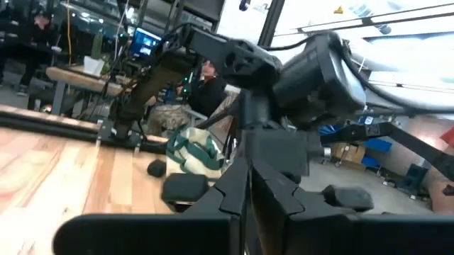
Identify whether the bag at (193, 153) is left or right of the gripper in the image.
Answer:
left
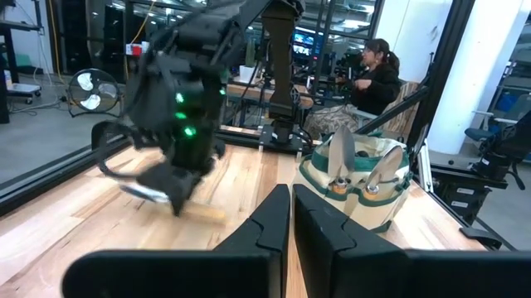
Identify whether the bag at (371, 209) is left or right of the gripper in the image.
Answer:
right
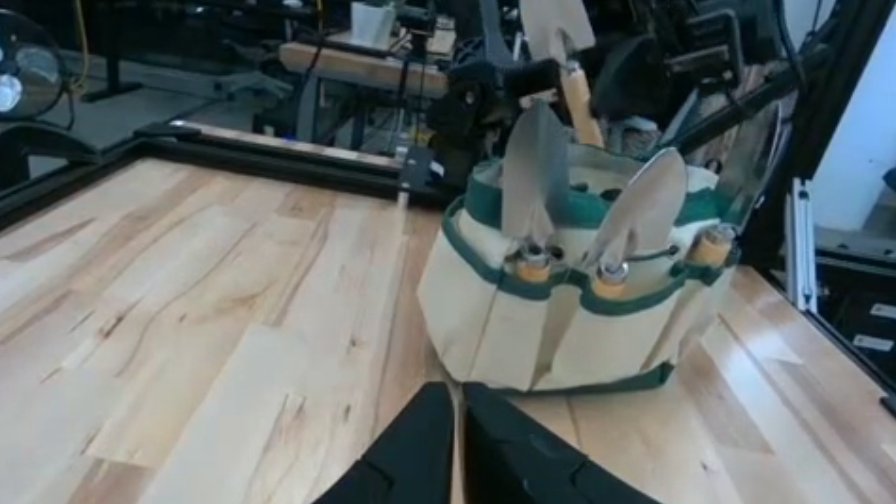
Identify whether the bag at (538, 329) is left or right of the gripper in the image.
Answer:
right
